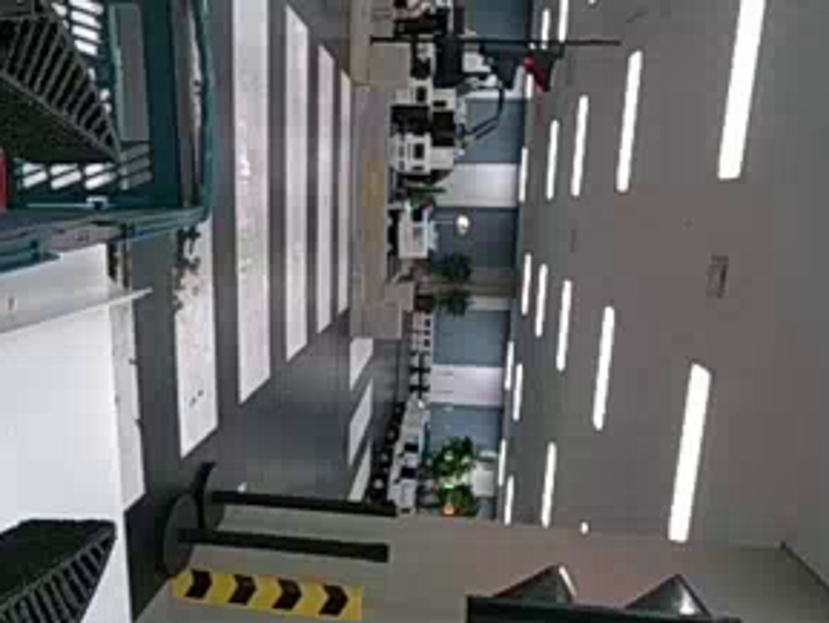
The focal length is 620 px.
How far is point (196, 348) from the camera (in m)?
2.683
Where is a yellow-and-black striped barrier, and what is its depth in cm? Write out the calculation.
Location: (250, 592)
Edges: (173, 582), (361, 606)
Apparent size = sqrt((361 - 173)**2 + (606 - 582)**2) = 190 px
Actual size ~ 77.5 cm
Depth = focal length * actual size / apparent size = 620 * 77.5 / 190 = 252.9 cm
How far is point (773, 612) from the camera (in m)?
2.378
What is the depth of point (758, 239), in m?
3.291
